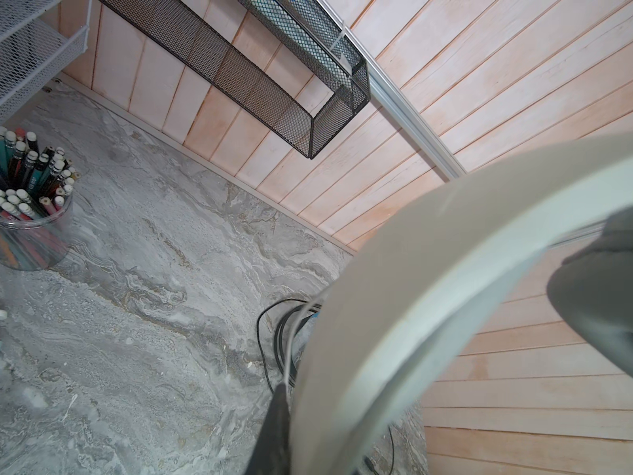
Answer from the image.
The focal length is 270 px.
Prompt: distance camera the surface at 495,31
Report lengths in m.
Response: It's about 0.456 m away.

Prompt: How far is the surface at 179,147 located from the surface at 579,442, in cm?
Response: Looks like 110.6 cm.

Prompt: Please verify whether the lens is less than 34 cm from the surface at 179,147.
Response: no

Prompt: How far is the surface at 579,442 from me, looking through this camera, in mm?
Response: Its depth is about 638 mm.

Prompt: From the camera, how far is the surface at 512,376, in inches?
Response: 30.2 in, roughly.

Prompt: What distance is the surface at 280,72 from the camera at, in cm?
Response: The camera is 50.0 cm from the surface at 280,72.

